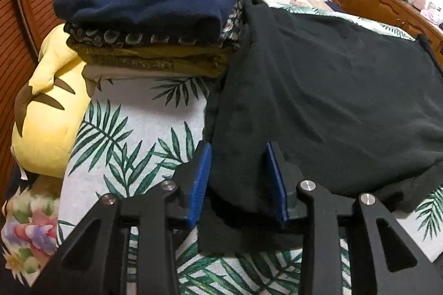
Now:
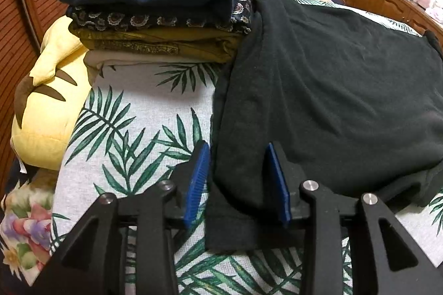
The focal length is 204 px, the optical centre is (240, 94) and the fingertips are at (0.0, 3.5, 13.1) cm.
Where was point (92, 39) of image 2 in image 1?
[90, 54]
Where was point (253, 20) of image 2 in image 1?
[243, 33]
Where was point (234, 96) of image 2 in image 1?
[225, 108]
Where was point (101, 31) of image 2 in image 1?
[98, 47]
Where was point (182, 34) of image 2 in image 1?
[175, 51]
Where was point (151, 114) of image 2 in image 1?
[147, 127]
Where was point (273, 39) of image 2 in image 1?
[263, 50]
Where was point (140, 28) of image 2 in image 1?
[135, 45]
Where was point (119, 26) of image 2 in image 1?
[115, 43]
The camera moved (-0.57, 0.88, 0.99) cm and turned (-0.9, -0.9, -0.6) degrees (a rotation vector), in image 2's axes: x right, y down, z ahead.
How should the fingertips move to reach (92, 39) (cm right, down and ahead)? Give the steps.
In image 1: (90, 54)
Lens distortion: too large to triangulate
Depth by eye ≈ 15.1 cm
Right of the camera ≈ -14.0 cm
Down from the camera ≈ -5.2 cm
From the fingertips = (right, down, depth) - fingertips = (-14.0, -5.2, 15.1) - (0.0, 3.5, 13.1) = (-14.0, -8.7, 2.0) cm
Would closing now pinch that exact spot? no
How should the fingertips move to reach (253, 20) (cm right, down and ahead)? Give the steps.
In image 1: (243, 33)
Lens distortion: too large to triangulate
Depth by eye ≈ 16.9 cm
Right of the camera ≈ 1.2 cm
Down from the camera ≈ -6.4 cm
From the fingertips = (right, down, depth) - fingertips = (1.2, -6.4, 16.9) - (0.0, 3.5, 13.1) = (1.2, -9.9, 3.8) cm
Would closing now pinch that exact spot? no
